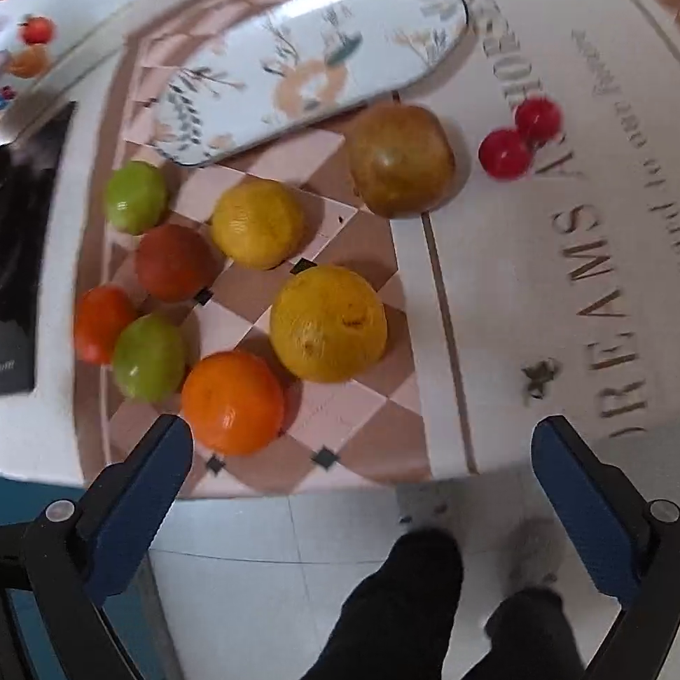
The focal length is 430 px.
the yellow citrus seen at (326, 316) breadth: 5.8 centimeters
the oval floral plate distance from viewpoint: 30.2 centimeters
the yellow citrus seen at (326, 316) distance from lens: 20.1 centimeters
